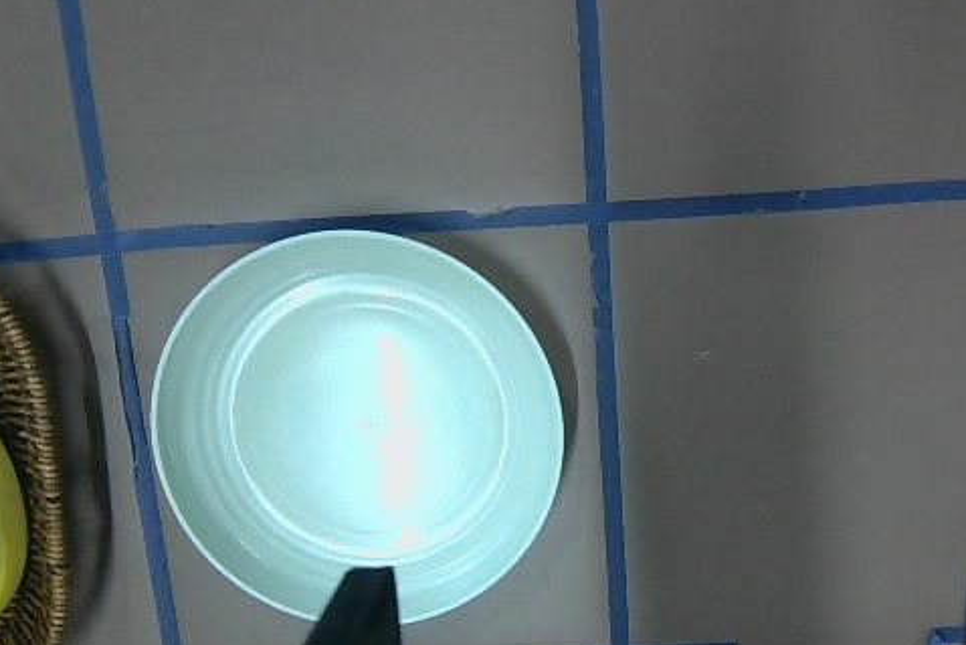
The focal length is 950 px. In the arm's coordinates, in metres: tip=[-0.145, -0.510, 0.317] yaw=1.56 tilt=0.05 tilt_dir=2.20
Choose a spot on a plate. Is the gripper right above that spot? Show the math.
Plate: at (356, 403)
Going straight down, the gripper lands at: (627, 325)
Gap right in the image ≈ -0.136 m
Gap up in the image ≈ -0.036 m
Image right, in the arm's axes = (cos(yaw), sin(yaw)) = (cos(1.56), sin(1.56)) = (0.011, 1.000)
Image up, in the arm's axes = (-sin(yaw), cos(yaw)) = (-1.000, 0.011)
Move = gap right × image right + gap up × image up = -0.136 × (0.011, 1.000) + (-0.036) × (-1.000, 0.011) = (0.035, -0.136) m
New position = tip + move = (-0.145, -0.510) + (0.035, -0.136) = (-0.110, -0.646) m
Length of the move = √(0.035² + (-0.136)²) = 0.140 m
Lined up (within 0.02 m)? 0.140 ≥ 0.02, so no
